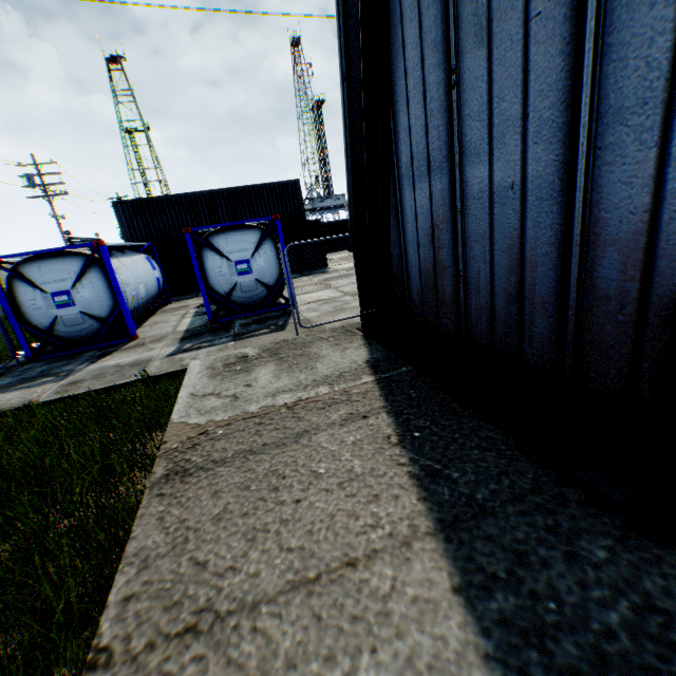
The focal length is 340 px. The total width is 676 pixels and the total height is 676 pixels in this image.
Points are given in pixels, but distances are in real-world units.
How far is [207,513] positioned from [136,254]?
14541mm

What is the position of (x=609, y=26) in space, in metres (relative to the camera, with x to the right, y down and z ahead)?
(1.51, -1.72, 1.87)

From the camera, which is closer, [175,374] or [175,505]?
[175,505]

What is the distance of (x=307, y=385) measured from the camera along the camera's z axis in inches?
174

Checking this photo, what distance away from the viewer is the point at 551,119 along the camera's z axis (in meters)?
2.30

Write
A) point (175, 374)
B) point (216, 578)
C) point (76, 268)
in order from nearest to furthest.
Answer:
point (216, 578)
point (175, 374)
point (76, 268)

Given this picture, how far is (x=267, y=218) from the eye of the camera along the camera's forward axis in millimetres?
10844

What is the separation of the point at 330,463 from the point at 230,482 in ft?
2.79

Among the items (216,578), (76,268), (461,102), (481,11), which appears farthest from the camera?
(76,268)

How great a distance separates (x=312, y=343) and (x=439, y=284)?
267 cm

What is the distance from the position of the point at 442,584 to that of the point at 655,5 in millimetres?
3141

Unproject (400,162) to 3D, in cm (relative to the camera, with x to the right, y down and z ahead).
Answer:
(79, -222, 426)

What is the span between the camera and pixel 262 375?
4953mm

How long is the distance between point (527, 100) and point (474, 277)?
4.84 ft

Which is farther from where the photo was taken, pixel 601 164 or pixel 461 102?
pixel 461 102

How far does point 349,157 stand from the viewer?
4.89 m

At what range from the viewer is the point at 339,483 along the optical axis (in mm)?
2643

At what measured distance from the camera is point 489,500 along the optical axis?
7.48 feet

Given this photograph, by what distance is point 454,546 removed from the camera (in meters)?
2.01

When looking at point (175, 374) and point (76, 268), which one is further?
point (76, 268)

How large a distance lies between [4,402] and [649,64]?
1033 cm

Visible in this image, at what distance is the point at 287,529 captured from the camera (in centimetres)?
230

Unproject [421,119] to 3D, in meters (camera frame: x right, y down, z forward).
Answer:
(0.91, -2.36, 3.66)
